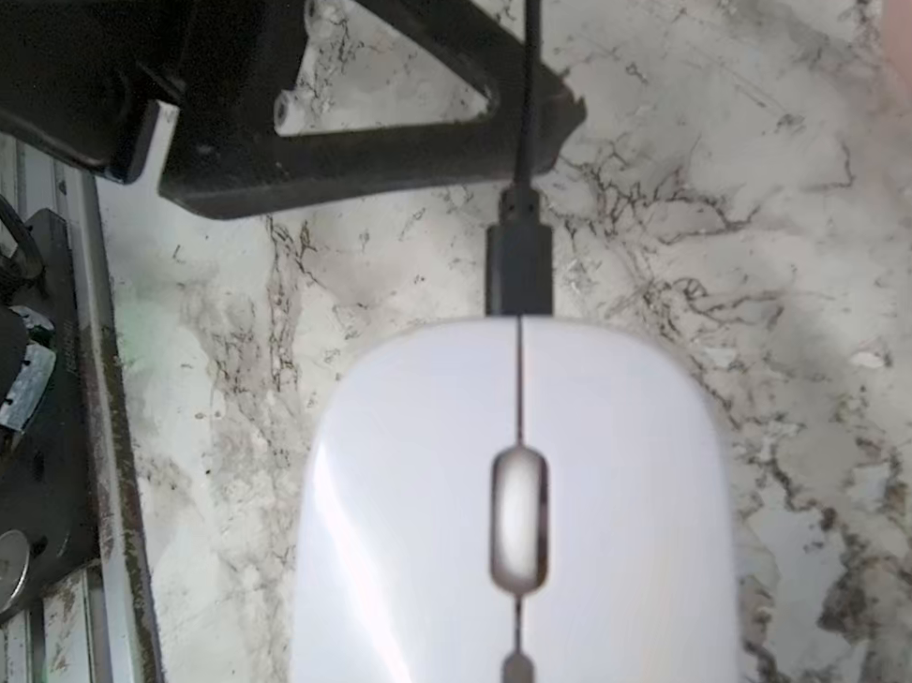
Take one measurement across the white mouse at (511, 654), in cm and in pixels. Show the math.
Real span ≈ 5.2 cm
Edges: (291, 654), (737, 654)
Span in pixels = 737 - 291 = 446 px
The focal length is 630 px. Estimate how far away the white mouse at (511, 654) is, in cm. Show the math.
Depth = focal length × real span / span in pixels = 630 × 5.2 / 446 = 7.3 cm
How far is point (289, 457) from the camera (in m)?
0.218
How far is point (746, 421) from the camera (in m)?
0.159
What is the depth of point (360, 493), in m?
0.076
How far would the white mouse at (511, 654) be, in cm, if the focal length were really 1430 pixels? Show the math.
Depth = focal length × real span / span in pixels = 1430 × 5.2 / 446 = 16.7 cm
